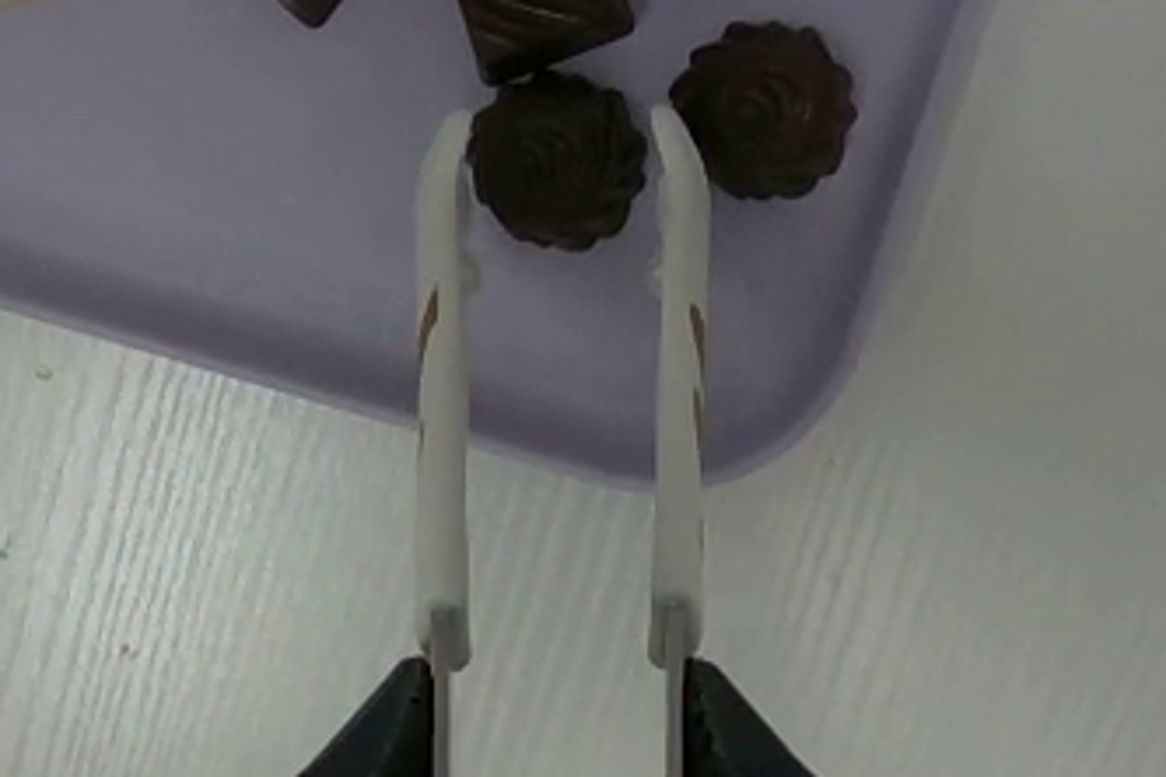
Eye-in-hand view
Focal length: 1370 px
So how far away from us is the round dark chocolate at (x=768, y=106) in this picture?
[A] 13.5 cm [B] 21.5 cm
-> B
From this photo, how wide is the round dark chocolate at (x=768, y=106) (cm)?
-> 2.5 cm.
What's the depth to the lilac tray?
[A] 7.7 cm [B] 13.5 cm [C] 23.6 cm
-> C
